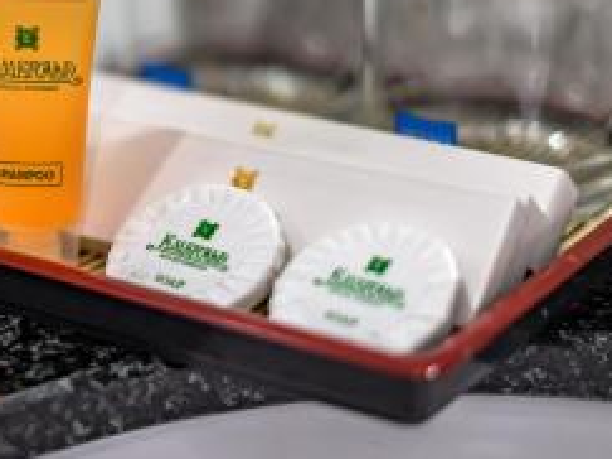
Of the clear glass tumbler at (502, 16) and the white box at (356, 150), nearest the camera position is the white box.
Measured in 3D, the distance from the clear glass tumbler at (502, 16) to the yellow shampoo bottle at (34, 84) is 198 millimetres.
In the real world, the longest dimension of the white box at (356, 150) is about 130 millimetres.
